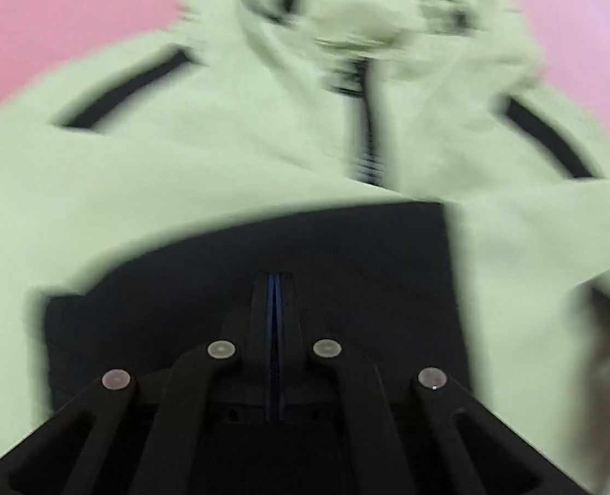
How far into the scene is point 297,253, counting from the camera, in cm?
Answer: 13.4 cm
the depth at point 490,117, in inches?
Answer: 6.6 in
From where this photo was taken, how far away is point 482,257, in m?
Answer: 0.144 m
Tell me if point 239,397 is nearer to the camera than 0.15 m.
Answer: yes
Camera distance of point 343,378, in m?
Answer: 0.072 m
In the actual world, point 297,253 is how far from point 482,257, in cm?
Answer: 8.7 cm
